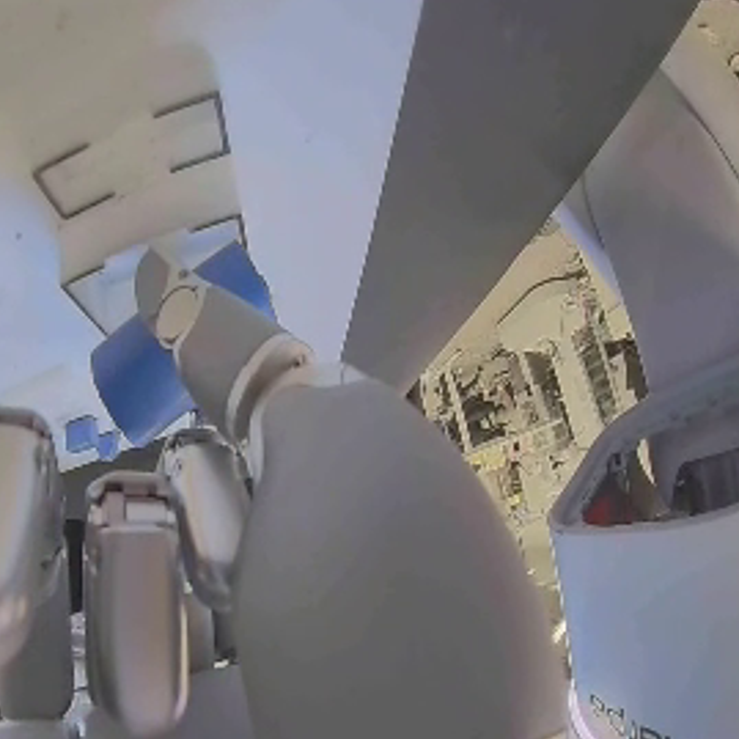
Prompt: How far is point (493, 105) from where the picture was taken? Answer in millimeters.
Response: 147 millimeters

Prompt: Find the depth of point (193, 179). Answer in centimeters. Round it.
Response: 10 centimeters

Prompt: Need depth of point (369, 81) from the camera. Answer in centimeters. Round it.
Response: 12 centimeters

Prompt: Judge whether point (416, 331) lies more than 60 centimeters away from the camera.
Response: no

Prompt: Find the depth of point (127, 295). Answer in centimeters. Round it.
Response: 12 centimeters

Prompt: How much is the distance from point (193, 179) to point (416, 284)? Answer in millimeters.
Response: 181 millimeters

